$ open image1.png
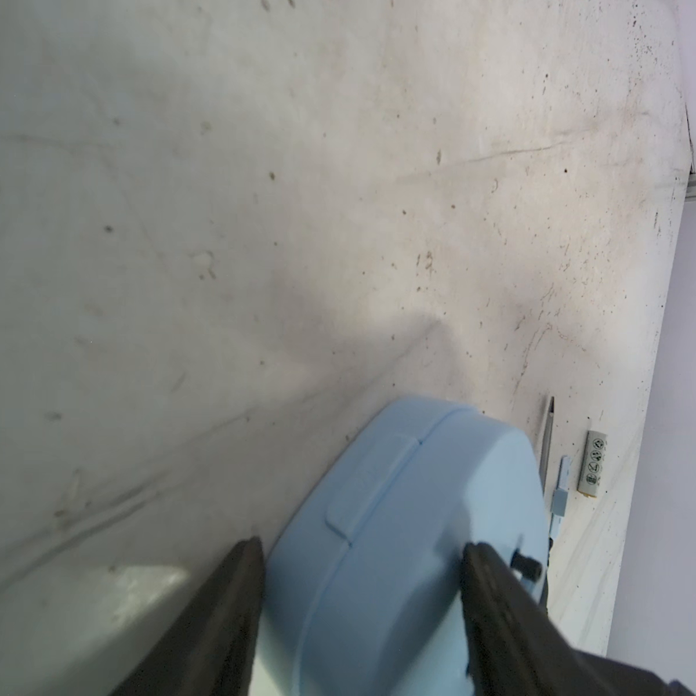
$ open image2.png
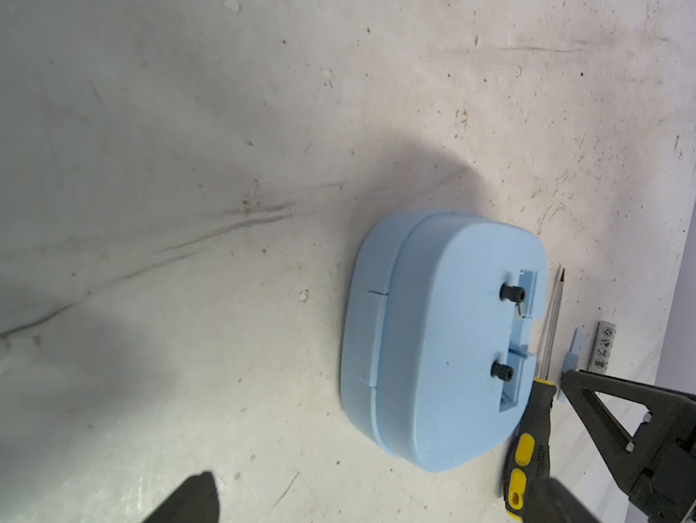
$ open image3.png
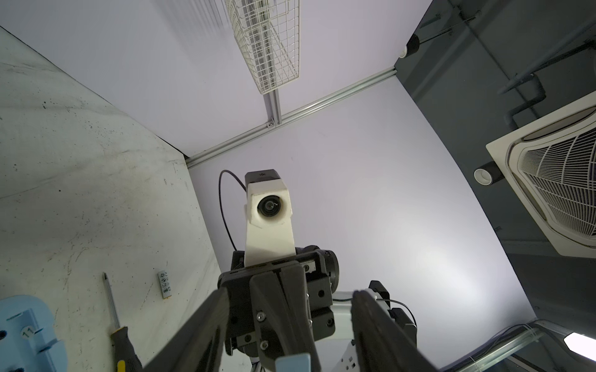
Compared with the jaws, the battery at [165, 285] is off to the left.
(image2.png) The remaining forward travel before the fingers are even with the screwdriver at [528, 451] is 12 centimetres.
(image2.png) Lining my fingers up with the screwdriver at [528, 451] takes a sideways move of 10 centimetres to the right.
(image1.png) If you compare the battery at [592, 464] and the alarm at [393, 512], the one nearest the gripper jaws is the alarm.
